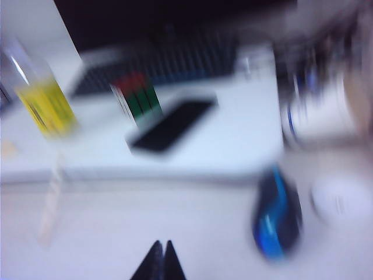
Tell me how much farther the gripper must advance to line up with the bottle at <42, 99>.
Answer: 34 cm.
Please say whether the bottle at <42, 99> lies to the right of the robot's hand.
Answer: No.
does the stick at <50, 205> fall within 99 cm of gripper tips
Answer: Yes.
